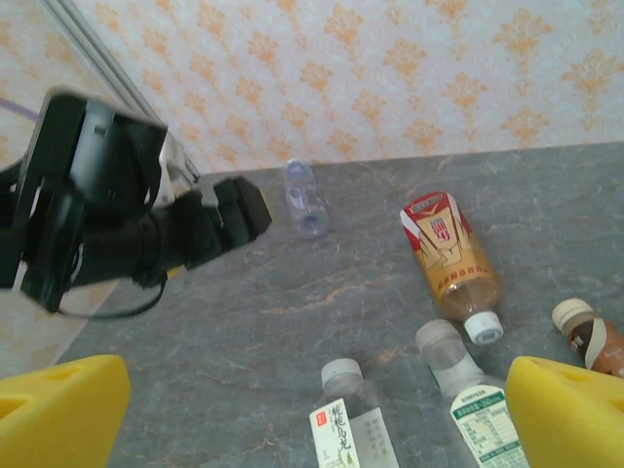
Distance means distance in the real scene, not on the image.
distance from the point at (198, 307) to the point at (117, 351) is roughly 14.4 centimetres
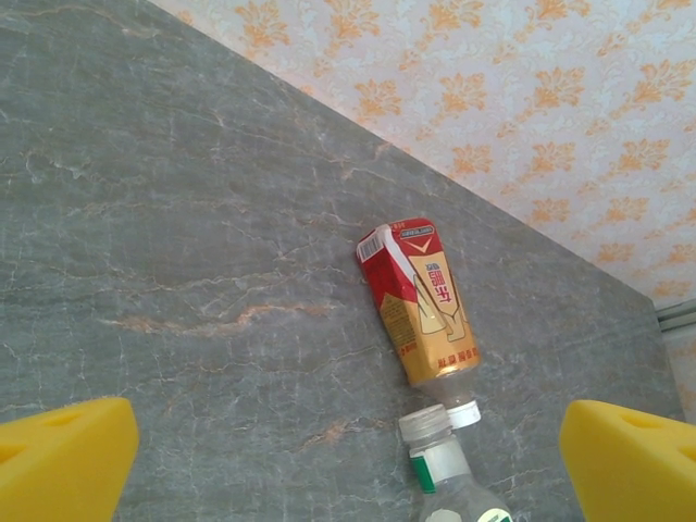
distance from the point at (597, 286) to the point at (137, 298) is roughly 62.4 centimetres
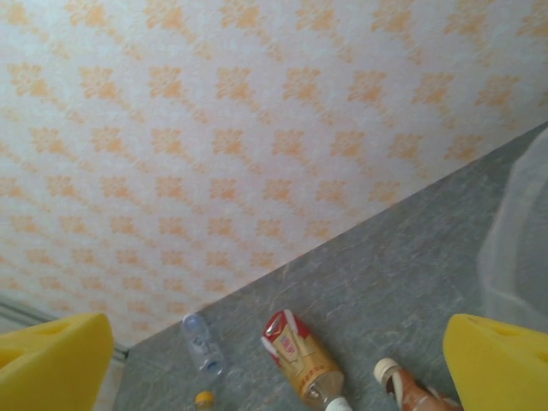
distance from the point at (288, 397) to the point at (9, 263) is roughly 64.7 centimetres
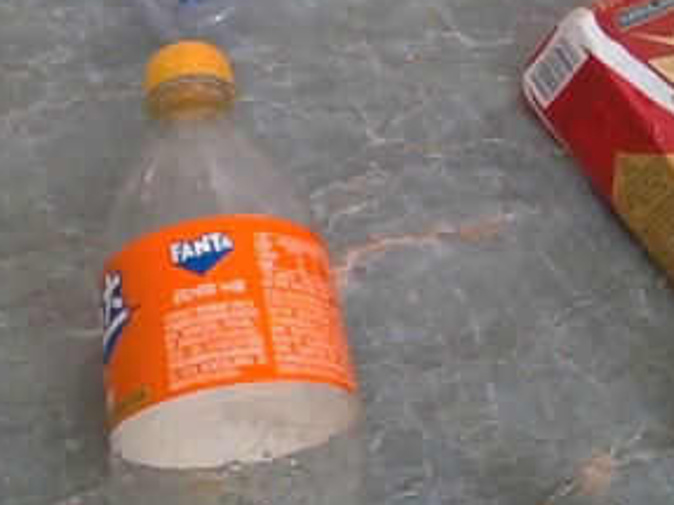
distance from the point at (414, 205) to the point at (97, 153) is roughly 12.3 centimetres
